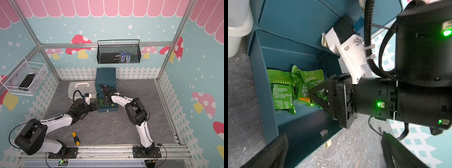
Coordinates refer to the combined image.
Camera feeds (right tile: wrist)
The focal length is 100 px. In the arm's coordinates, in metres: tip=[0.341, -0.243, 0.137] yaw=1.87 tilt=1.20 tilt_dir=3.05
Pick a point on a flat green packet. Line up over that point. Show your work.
Flat green packet: pixel (282, 94)
Spot straight below the gripper: (282, 145)
Error right in the image ≈ -0.029 m
Error up in the image ≈ 0.075 m
Image right, in the arm's axes = (cos(yaw), sin(yaw)) = (cos(1.87), sin(1.87)) = (-0.295, 0.956)
Image up, in the arm's axes = (-sin(yaw), cos(yaw)) = (-0.956, -0.295)
Move = error right · image right + error up · image up = -0.029 · (-0.295, 0.956) + 0.075 · (-0.956, -0.295) = (-0.063, -0.050) m
Goal = tip + move = (0.341, -0.243) + (-0.063, -0.050) = (0.278, -0.293) m
Length of the move = √((-0.063)² + (-0.050)²) = 0.080 m
Lined up before the move (within 0.02 m)? 0.080 ≥ 0.02, so no
